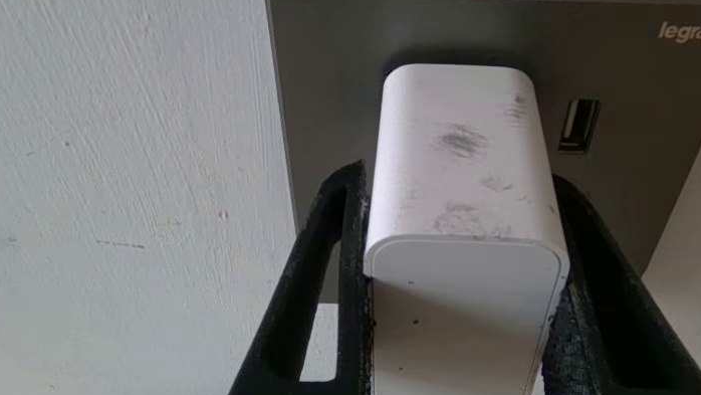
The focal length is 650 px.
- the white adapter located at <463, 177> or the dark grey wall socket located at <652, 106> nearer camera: The white adapter.
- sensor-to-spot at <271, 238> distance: 17 centimetres.
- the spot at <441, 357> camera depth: 11 centimetres.
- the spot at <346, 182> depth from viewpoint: 12 centimetres.
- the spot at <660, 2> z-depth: 11 centimetres.
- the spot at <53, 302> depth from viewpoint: 20 centimetres.
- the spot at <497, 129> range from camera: 11 centimetres.
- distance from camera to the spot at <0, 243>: 18 centimetres.
